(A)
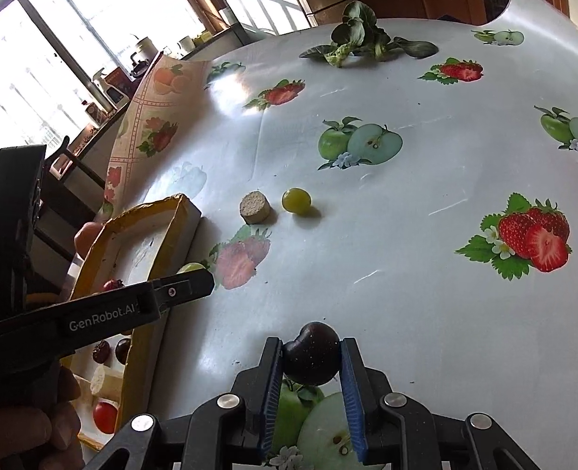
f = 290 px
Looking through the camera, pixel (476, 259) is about 163 millimetres away.
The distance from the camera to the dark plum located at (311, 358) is 111 millimetres.
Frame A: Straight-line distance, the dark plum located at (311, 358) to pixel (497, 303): 121 millimetres.
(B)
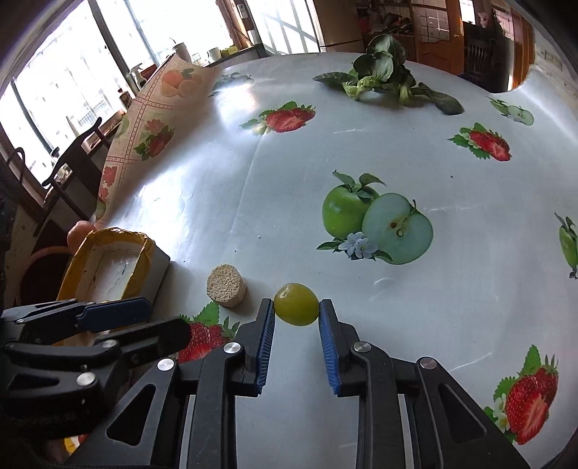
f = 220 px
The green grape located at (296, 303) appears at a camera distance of 119 millimetres.
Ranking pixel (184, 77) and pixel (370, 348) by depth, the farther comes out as pixel (184, 77).
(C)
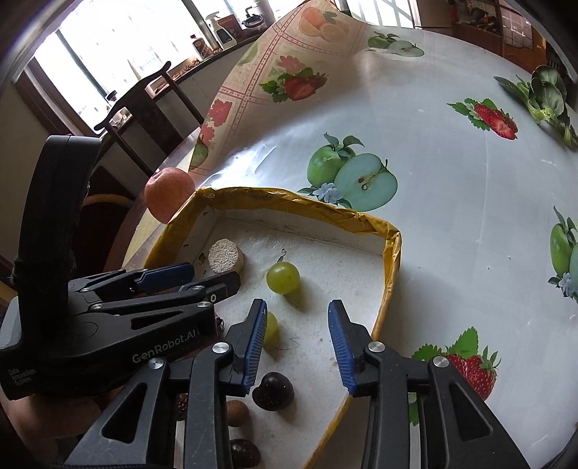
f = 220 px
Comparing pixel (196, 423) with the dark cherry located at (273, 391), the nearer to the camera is pixel (196, 423).
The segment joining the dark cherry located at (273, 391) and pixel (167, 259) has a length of 150 millimetres.
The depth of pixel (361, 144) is 193 millimetres.
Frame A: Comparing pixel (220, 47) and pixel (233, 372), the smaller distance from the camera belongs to pixel (233, 372).
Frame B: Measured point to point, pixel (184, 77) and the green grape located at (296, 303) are 486 millimetres apart.
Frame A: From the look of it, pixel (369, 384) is 78 millimetres from the camera.
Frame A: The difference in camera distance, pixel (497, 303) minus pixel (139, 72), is -1071 millimetres.
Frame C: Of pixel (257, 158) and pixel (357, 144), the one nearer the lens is pixel (357, 144).
